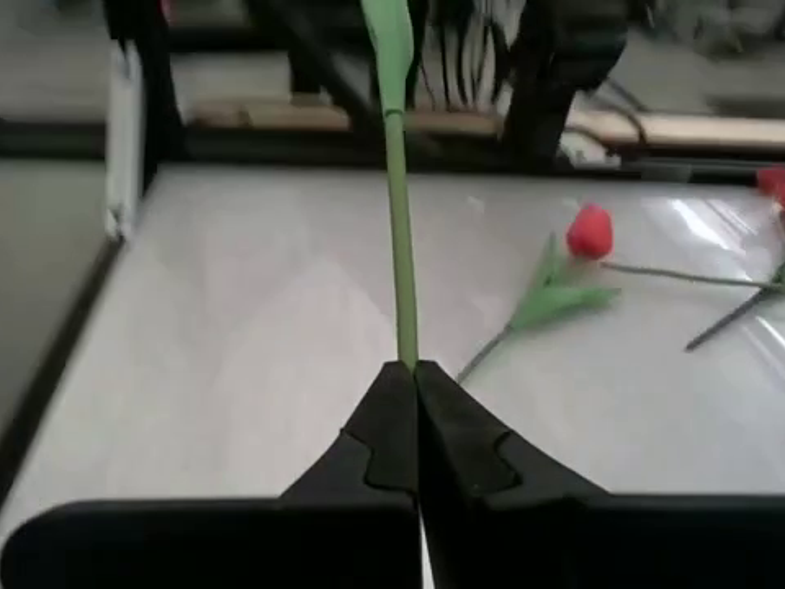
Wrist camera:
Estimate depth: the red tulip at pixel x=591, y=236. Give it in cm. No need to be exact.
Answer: That's 41cm.
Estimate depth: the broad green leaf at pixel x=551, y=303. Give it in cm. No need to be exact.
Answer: That's 38cm.
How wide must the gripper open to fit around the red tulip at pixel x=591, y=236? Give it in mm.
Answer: My estimate is 34mm.
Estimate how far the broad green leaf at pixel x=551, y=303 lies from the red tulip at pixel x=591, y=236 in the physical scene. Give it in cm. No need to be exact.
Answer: Roughly 8cm.
